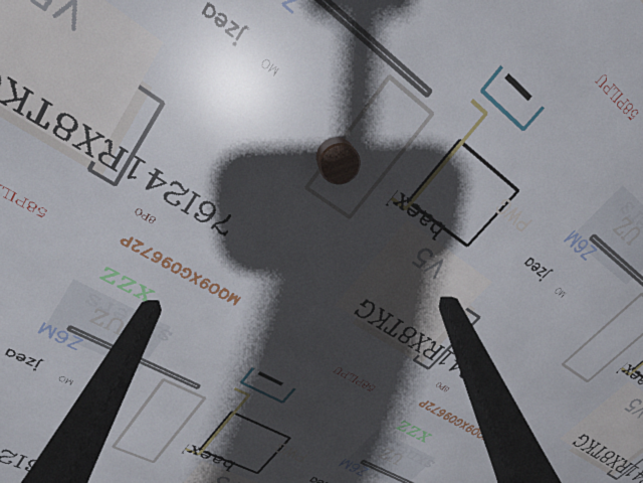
point (215,249) or the cylinder located at (338,160) in front: cylinder located at (338,160)
point (603,168) depth from viewpoint (meters): 0.29
the cylinder located at (338,160) distance from point (215,249) (meters): 0.11
point (603,168) / point (317,469) distance (meters): 0.34
point (196,188)-point (317,469) closer to camera: point (196,188)
point (323,120) camera distance (meters): 0.26
dist point (635,252) to point (536,174) (meters): 0.11
